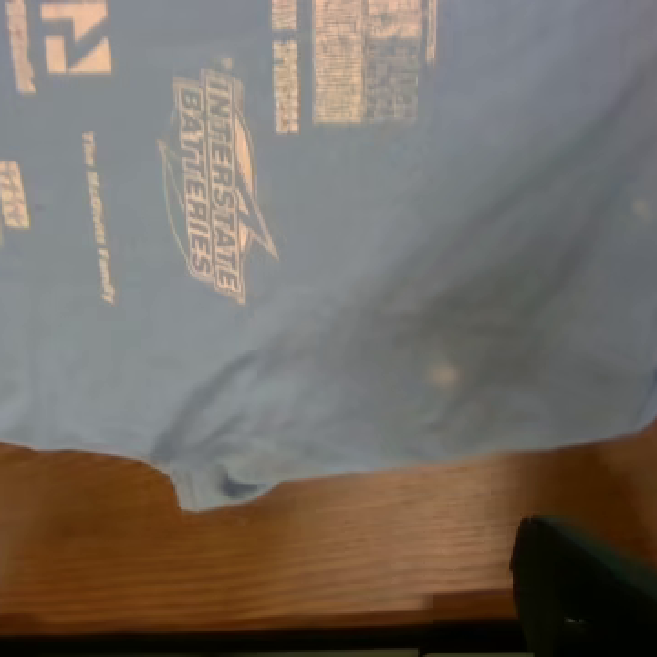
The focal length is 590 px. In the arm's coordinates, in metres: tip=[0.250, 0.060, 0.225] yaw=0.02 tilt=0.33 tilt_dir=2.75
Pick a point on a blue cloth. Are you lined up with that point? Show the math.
Blue cloth: at (250, 243)
Where the gripper would land: (389, 266)
Offset right in the image: about -0.076 m
Offset up in the image: about 0.009 m
Image right, in the arm's axes = (cos(yaw), sin(yaw)) = (cos(0.02), sin(0.02)) = (1.000, 0.020)
Image up, in the arm's axes = (-sin(yaw), cos(yaw)) = (-0.020, 1.000)
Move = offset right * image right + offset up * image up = -0.076 * (1.000, 0.020) + 0.009 * (-0.020, 1.000) = (-0.076, 0.007) m
New position = tip + move = (0.250, 0.060) + (-0.076, 0.007) = (0.174, 0.067) m
Length of the move = sqrt((-0.076)^2 + 0.007^2) = 0.076 m
Lined up (within 0.02 m)? 0.076 >= 0.02, so no
